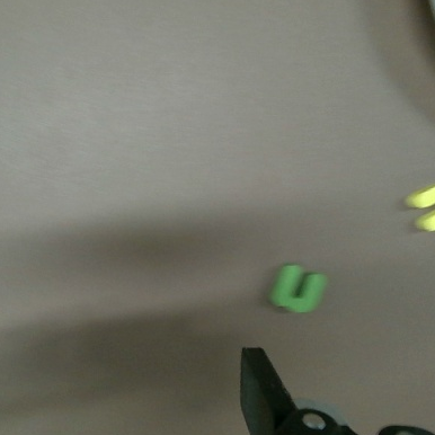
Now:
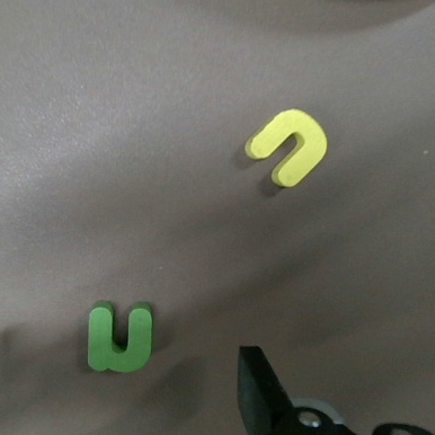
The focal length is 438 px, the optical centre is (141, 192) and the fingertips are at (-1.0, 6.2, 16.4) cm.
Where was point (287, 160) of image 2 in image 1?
[434, 214]
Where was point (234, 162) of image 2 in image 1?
[395, 205]
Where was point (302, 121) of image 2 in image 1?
out of view
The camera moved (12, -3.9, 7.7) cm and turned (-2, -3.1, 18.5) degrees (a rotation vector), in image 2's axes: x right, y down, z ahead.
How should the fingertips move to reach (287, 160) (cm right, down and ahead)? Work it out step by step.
Match in image 1: (434, 214)
Lens distortion: small
Corrected for the turn = (434, 214) rotated by (2, 3.1, -18.5) degrees = (459, 98)
Parallax in x = 459 − 287 = 172 px
Pixels from centre = 459 − 141 = 318 px
Depth = (focal length × move right − pixels from centre × move ahead) ÷ parallax = (438 × 12 − 318 × 7.7) ÷ 172 = (5256 − 2448.6) ÷ 172 = 2807.4 ÷ 172 = 16.3 cm
Right of the camera = (x − centre x) × depth ÷ focal length = (287 − 141) × 16.3 ÷ 438 = 5.4 cm
Down from the camera = (y − centre y) × depth ÷ focal length = (160 − 192) × 16.3 ÷ 438 = -1.2 cm
From the fingertips = (right, down, depth) − fingertips = (5.4, -1.2, 16.3) − (-1.0, 6.2, 16.4) = (6.4, -7.4, -0.1) cm
Would closing now pinch that exact spot? no
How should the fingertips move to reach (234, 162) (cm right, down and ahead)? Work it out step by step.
Match in image 1: (395, 205)
Lens distortion: small
Corrected for the turn = (395, 205) rotated by (2, 3.1, -18.5) degrees = (416, 102)
Parallax in x = 416 − 234 = 182 px
Pixels from centre = 416 − 141 = 275 px
Depth = (focal length × move right − pixels from centre × move ahead) ÷ parallax = (438 × 12 − 275 × 7.7) ÷ 182 = (5256 − 2117.5) ÷ 182 = 3138.5 ÷ 182 = 17.2 cm
Right of the camera = (x − centre x) × depth ÷ focal length = (234 − 141) × 17.2 ÷ 438 = 3.7 cm
Down from the camera = (y − centre y) × depth ÷ focal length = (162 − 192) × 17.2 ÷ 438 = -1.2 cm
From the fingertips = (right, down, depth) − fingertips = (3.7, -1.2, 17.2) − (-1.0, 6.2, 16.4) = (4.7, -7.4, 0.8) cm
Would closing now pinch that exact spot? no
